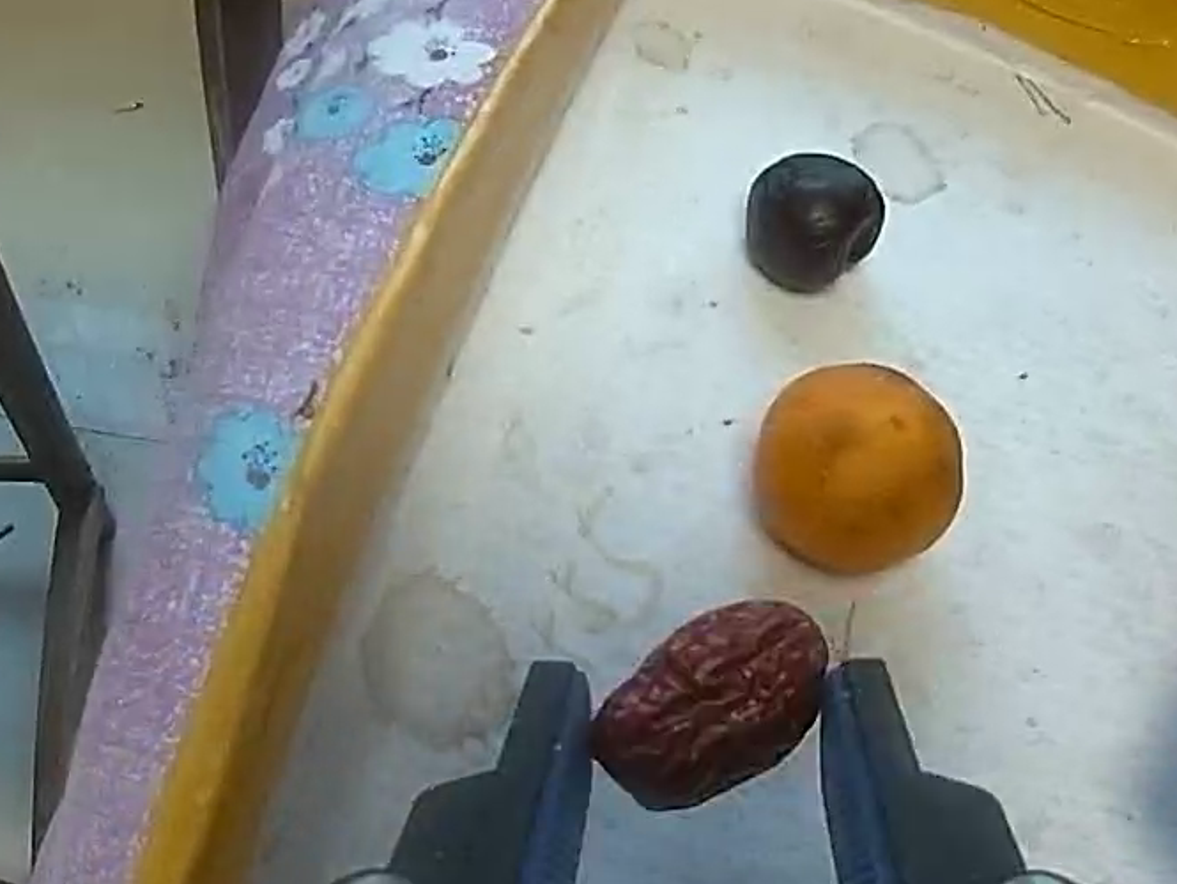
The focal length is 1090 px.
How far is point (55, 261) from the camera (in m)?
1.046
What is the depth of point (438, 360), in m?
0.164
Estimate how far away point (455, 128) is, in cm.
20.6
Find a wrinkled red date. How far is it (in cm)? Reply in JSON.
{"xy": [721, 705], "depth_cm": 11.7}
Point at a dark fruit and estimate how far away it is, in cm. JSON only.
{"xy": [809, 209], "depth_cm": 18.8}
